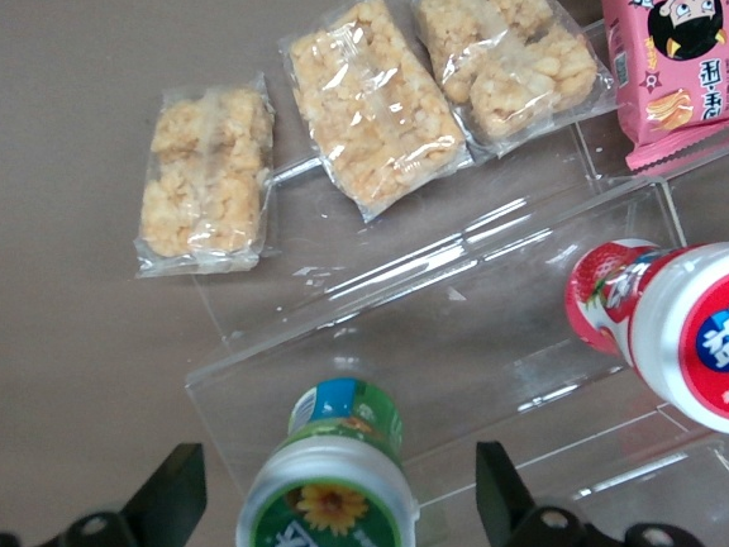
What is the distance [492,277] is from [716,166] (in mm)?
151

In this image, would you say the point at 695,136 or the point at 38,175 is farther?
the point at 38,175

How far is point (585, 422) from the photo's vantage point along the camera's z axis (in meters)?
0.308

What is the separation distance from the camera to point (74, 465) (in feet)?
1.082

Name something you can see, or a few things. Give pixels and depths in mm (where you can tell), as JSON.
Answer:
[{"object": "clear acrylic step shelf", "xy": [471, 357]}, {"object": "green gum", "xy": [332, 496], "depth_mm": 142}, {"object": "red-lidded bottle", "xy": [699, 332], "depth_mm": 134}]

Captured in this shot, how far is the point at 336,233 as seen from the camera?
30.5 centimetres

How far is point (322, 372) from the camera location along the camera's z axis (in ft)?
1.031

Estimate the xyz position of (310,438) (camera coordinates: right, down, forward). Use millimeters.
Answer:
(-17, 53, 155)

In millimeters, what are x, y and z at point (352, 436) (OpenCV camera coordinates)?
(-4, 53, 159)

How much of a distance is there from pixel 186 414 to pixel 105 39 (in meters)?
0.241

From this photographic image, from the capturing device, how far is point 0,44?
0.306 meters

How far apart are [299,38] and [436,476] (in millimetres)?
283

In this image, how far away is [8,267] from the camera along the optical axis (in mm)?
319

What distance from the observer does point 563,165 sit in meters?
0.293

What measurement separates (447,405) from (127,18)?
0.312 m

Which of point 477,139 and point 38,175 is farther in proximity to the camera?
point 38,175

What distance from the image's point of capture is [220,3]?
0.296 m

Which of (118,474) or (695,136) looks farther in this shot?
(118,474)
